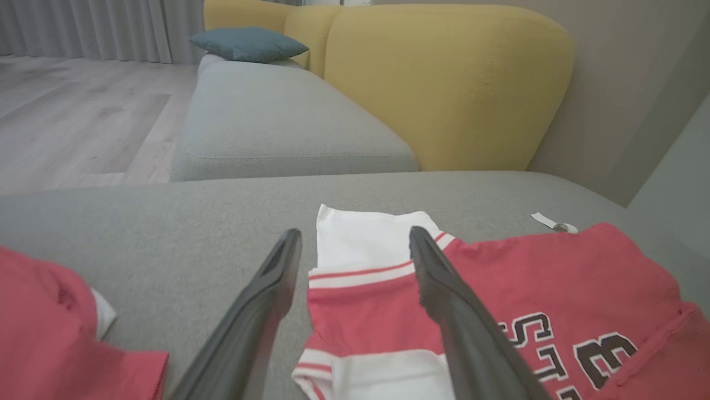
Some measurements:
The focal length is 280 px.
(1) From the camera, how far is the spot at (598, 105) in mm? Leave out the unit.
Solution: 644
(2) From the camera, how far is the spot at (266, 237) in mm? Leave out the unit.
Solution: 274
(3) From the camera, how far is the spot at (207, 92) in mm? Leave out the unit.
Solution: 818
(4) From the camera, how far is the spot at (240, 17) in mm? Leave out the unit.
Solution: 2294
